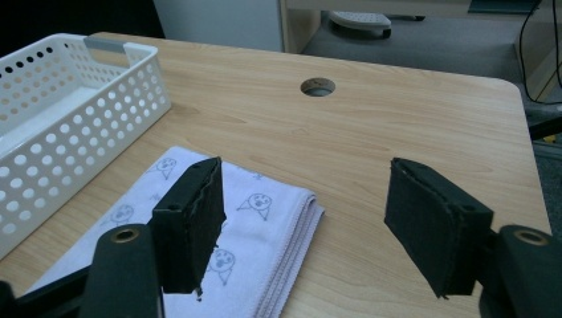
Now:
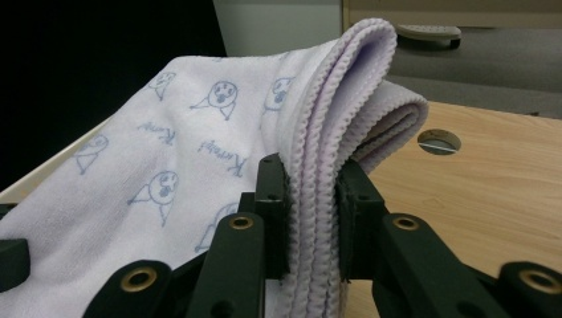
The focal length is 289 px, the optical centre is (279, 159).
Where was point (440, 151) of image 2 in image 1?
[318, 95]
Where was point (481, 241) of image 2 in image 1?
[331, 156]
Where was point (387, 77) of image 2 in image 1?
hidden
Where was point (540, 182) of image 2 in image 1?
[387, 112]
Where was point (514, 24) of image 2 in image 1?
[427, 13]
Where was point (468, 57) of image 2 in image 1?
[397, 46]
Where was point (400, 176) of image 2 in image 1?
[279, 114]
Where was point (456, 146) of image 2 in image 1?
[332, 90]
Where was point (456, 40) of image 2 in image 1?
[387, 30]
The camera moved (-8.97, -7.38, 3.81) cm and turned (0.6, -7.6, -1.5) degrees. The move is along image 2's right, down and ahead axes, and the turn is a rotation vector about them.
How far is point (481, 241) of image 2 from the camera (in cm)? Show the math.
In image 1: (331, 156)
Lens distortion: small
With the camera's turn undone = (331, 156) rotated by (-0.6, 7.6, 1.5) degrees = (372, 161)
Shift in x = 372 − 481 = -109 px
Pixels from centre = 372 − 279 = 93 px
Depth = (focal length × move right − pixels from centre × move ahead) / shift = (289 × (-8.97) − 93 × 3.81) / (-109) = (-2592.33 − 354.33) / (-109) = -2946.66 / (-109) = 27.0 cm
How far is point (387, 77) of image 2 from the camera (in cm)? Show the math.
In image 1: hidden, so can't triangulate
Depth ≈ 146.6 cm
